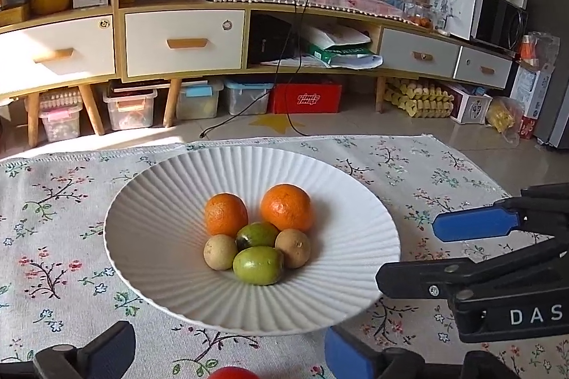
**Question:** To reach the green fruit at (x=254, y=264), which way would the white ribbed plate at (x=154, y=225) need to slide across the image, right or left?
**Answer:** Right.

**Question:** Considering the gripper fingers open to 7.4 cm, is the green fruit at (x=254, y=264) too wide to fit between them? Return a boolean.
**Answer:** False

